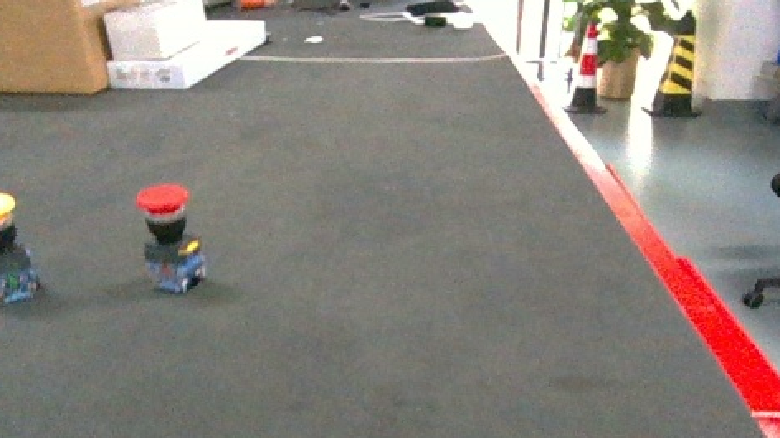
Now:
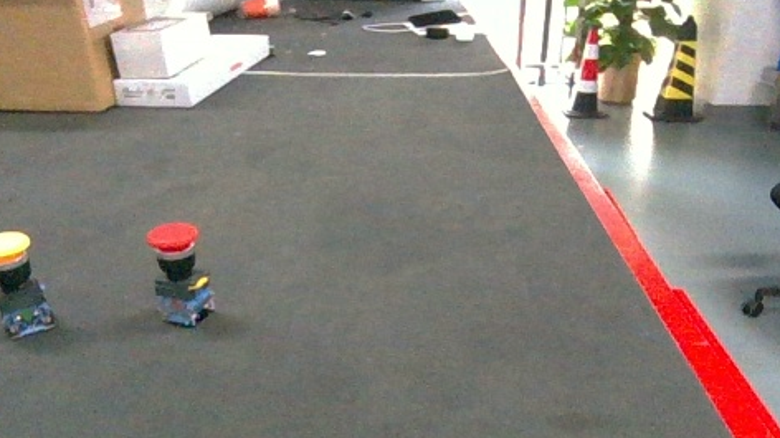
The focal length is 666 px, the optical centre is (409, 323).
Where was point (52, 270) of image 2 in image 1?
[39, 240]
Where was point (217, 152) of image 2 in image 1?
[211, 131]
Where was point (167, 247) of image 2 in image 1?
[157, 208]
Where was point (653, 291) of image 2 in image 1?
[656, 259]
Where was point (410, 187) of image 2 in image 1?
[408, 163]
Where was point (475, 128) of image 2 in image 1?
[473, 108]
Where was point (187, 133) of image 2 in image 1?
[181, 113]
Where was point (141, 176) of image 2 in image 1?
[133, 153]
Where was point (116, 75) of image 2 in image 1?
[109, 56]
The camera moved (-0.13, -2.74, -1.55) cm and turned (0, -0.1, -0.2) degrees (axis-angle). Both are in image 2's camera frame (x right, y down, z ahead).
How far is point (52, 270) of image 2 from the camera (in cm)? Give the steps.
In image 1: (39, 240)
Lens distortion: small
With the camera's turn undone = (39, 240) rotated by (0, 0.1, 0.2) degrees = (41, 239)
Disparity in y = 239 - 270 = -31 px
Pixels from centre = 239 - 323 = -84 px
Depth = (focal length * move down - pixels from centre * move ahead) / disparity = (666 * (-2.74) - (-84) * (-1.55)) / (-31) = (-1824.84 - 130.2) / (-31) = -1955.04 / (-31) = 63.1 cm
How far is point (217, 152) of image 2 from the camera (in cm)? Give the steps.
In image 1: (211, 131)
Lens distortion: small
With the camera's turn undone = (211, 131) rotated by (0, 0.1, 0.2) degrees = (213, 130)
Disparity in y = 130 - 152 = -22 px
Pixels from centre = 130 - 323 = -193 px
Depth = (focal length * move down - pixels from centre * move ahead) / disparity = (666 * (-2.74) - (-193) * (-1.55)) / (-22) = (-1824.84 - 299.15) / (-22) = -2123.99 / (-22) = 96.5 cm
